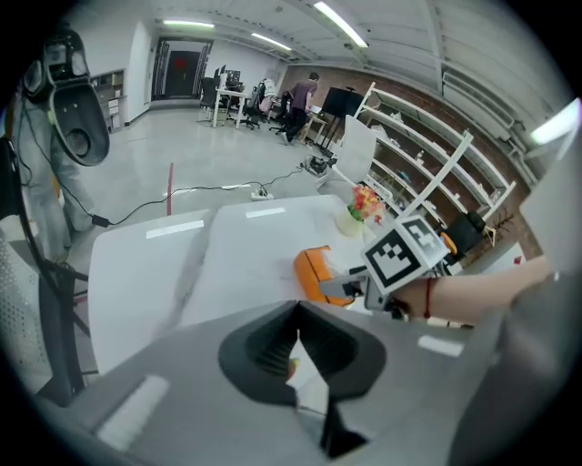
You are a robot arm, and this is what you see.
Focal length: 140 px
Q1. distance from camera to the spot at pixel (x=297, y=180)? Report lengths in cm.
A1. 167.1 centimetres.

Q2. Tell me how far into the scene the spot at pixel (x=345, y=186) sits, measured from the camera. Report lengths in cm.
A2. 77.9 centimetres.

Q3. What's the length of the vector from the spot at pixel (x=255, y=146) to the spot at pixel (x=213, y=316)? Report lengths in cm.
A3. 248.1 centimetres.

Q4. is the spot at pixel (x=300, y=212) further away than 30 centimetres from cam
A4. Yes.

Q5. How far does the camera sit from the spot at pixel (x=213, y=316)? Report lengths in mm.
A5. 219 millimetres.

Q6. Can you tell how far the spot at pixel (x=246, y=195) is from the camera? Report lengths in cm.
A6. 114.4 centimetres.

